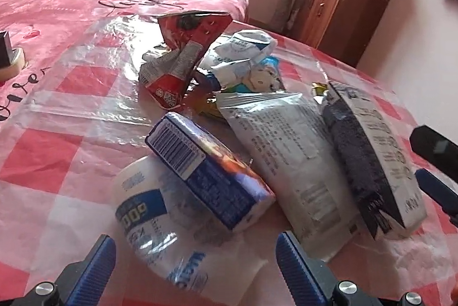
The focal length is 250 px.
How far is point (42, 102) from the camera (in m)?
0.201
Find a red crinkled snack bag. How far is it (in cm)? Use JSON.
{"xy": [182, 57], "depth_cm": 20.9}
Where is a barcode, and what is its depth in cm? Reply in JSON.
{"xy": [176, 147], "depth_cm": 13.4}
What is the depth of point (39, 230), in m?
0.131
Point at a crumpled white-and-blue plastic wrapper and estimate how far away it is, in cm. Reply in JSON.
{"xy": [153, 231], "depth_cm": 11.9}
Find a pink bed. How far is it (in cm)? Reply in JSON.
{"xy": [42, 9], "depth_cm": 64.3}
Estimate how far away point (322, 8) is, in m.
1.282
